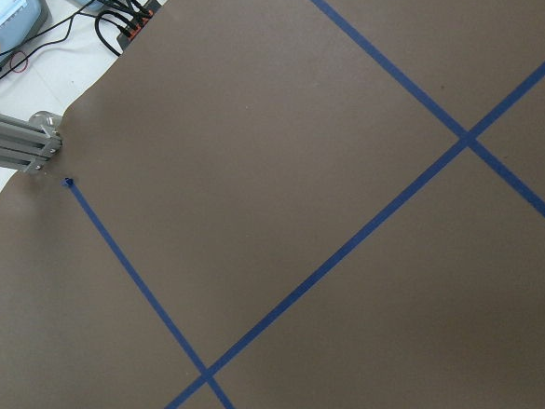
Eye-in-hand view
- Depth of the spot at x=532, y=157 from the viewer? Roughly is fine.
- 42 centimetres
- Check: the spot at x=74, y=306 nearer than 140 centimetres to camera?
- yes
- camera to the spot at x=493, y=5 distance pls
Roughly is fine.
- 44 centimetres
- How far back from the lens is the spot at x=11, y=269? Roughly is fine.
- 62 centimetres
